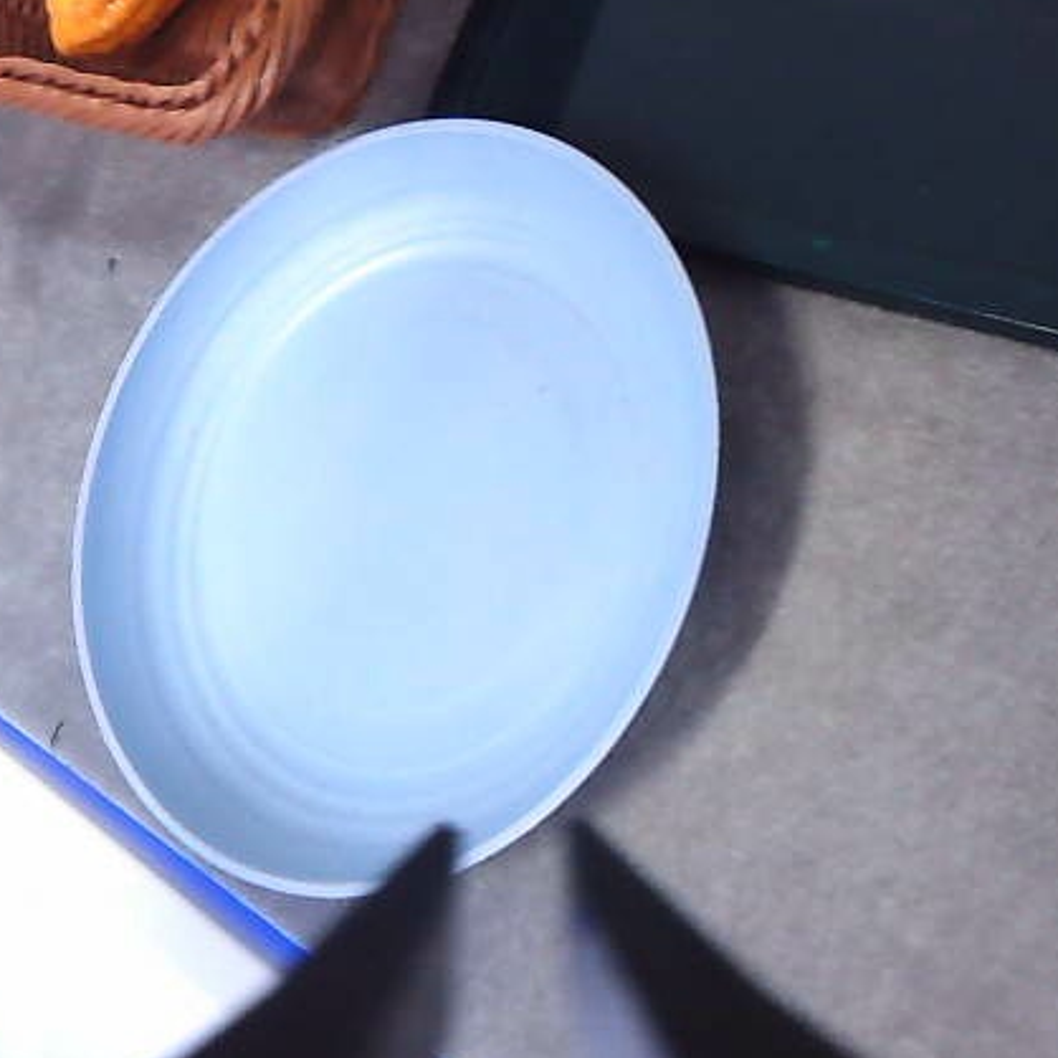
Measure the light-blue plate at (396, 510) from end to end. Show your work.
Real size ~ 19.0 cm
Endpoints: (286, 888), (505, 124)
Size in pixels = sqrt((505 - 286)**2 + (888 - 124)**2) = 795 px
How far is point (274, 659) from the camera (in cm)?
31.4
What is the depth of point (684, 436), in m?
0.26
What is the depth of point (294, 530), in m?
0.32
